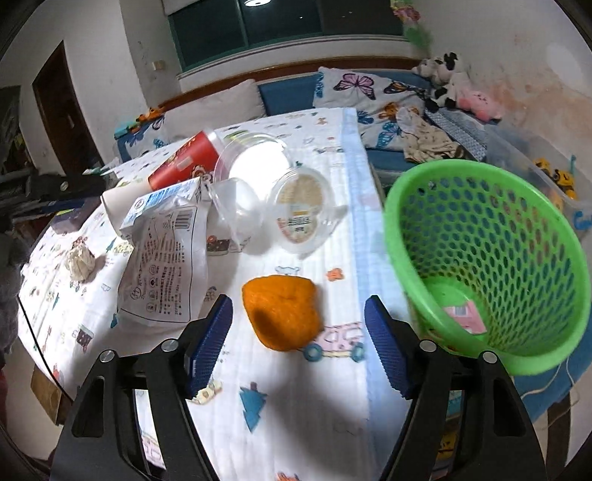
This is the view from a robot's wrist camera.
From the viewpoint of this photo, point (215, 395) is 122 millimetres away.
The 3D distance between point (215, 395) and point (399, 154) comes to 1036 millimetres.
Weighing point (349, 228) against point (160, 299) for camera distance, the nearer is point (160, 299).
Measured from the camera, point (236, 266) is 201 millimetres away.
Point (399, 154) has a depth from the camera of 894 millimetres.
